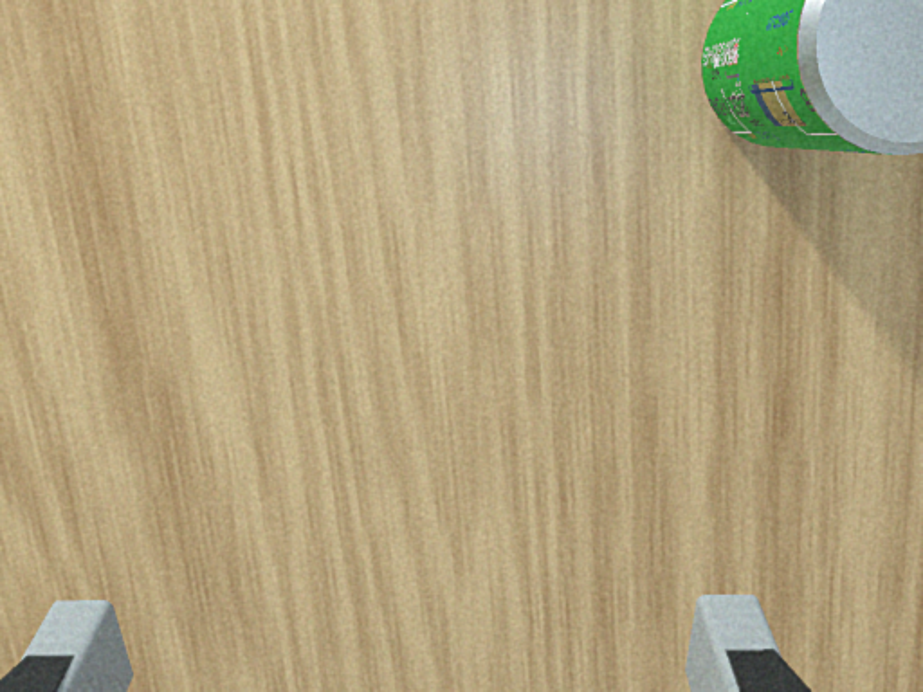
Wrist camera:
Operator: How do I reposition the tool tip sideways and up or down so it's aimed at the can? (Unit: inches)
Robot: right by 4.7 inches; up by 1.9 inches
Operator: On which side, left or right, of the fingers is the spot at column 595, row 159?
Robot: right
Operator: Approach-axis distance from fingertips to the can, please. (Unit: inches)
Robot: 7.1 inches
Operator: How far apart are the jaw tips and the spot at column 833, row 575? (Unit: inches)
Robot: 14.5 inches
Operator: Check whether the spot at column 500, row 427 lies right of the TCP. Yes or no?
Robot: yes
